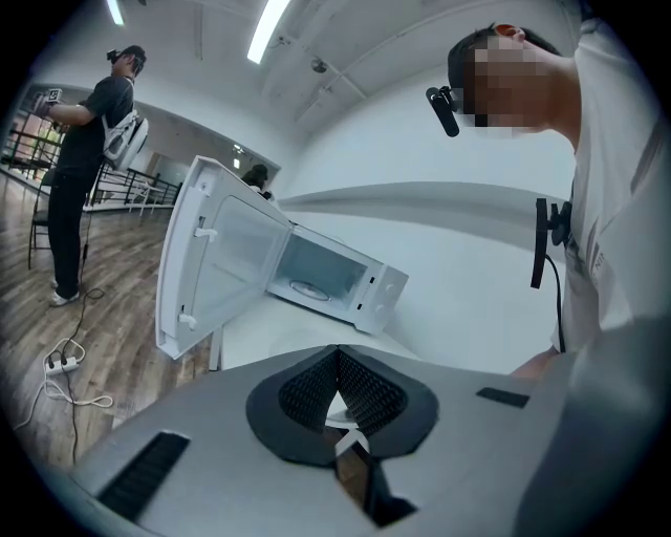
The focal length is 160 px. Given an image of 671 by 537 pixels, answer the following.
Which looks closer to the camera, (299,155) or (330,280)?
(330,280)

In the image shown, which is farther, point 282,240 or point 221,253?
point 282,240

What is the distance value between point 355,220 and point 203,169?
116.1 centimetres

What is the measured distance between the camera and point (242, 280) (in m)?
0.307

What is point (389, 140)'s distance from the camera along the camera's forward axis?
93.8 centimetres

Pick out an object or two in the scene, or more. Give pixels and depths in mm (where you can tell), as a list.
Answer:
- person [89,158]
- microwave [316,278]: 763 mm

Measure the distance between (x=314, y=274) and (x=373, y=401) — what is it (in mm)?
709

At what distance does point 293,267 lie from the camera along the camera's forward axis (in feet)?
2.427

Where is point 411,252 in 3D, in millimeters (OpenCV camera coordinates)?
(402, -84, 794)

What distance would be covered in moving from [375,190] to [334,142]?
130.2 cm

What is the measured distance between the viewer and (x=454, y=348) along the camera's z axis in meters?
0.513

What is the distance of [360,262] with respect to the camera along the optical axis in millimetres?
527

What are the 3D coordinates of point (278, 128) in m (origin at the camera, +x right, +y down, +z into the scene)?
(-1.172, -2.829, 2.473)

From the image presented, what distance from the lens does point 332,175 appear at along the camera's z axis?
1.386 meters

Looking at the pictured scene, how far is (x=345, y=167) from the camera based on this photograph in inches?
49.66

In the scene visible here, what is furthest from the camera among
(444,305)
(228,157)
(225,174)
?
(228,157)

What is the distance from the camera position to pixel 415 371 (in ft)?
0.208

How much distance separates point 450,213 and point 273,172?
361.2 centimetres
